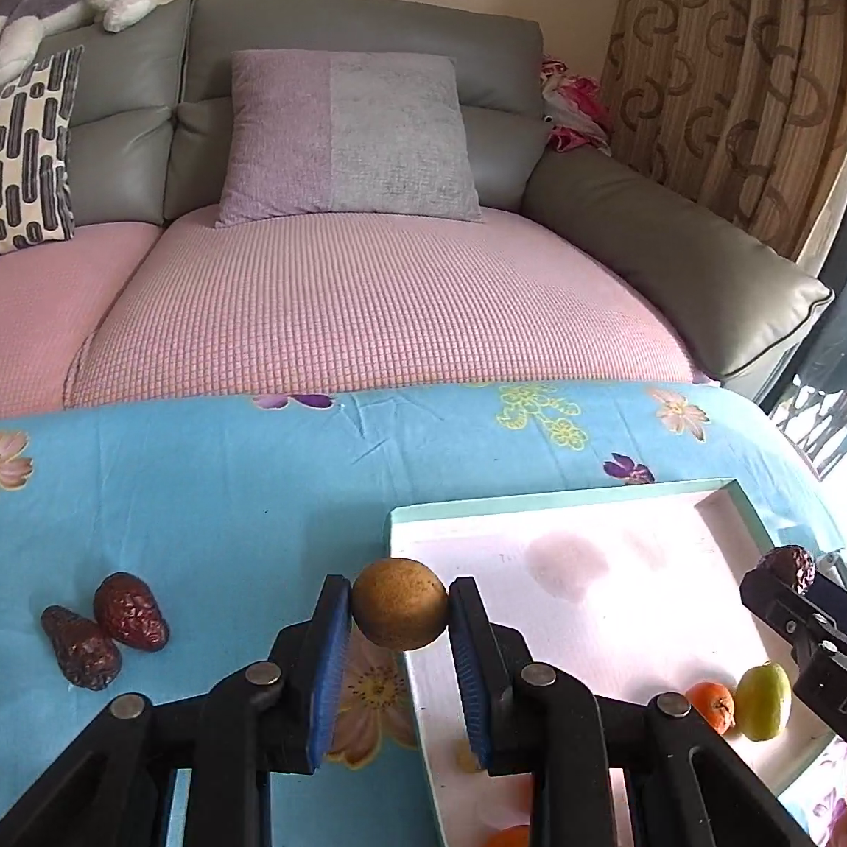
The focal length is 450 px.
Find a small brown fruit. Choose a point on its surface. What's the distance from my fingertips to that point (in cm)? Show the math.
Where the fingertips would meet: pixel (394, 587), depth ≈ 13.1 cm
Small brown fruit: pixel (400, 604), depth ≈ 10.9 cm
Ahead = object depth − fingertip depth = 10.9 − 13.1 = -2.2 cm
Right of the fingertips ≈ 0.2 cm
Down from the fingertips ≈ -0.1 cm
Distance = √(ahead² + right² + down²) = √((-2.2)² + 0.2² + (-0.1)²) = 2.2 cm
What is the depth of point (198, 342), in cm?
36.7
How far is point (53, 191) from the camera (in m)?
0.462
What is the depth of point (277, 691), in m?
0.071
